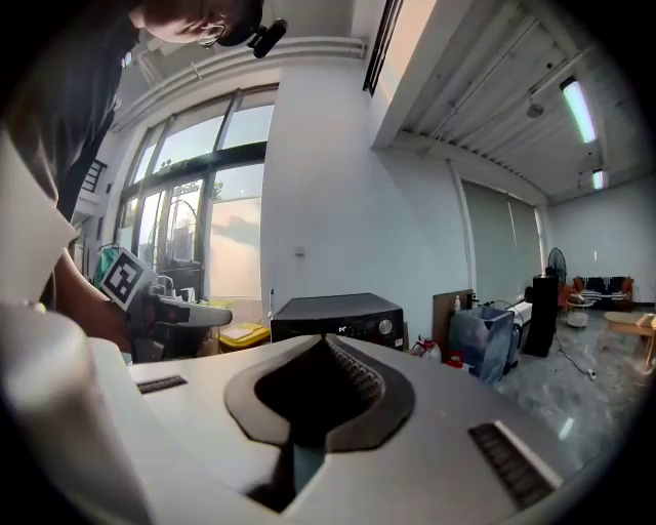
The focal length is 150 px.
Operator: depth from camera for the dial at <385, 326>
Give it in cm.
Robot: 62.4 centimetres
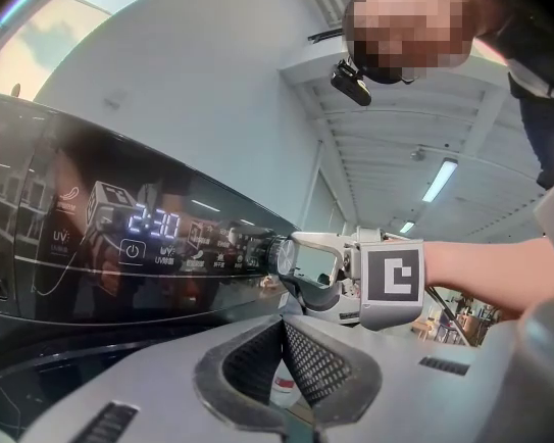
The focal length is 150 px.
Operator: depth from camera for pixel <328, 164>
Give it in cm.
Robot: 264.9 centimetres
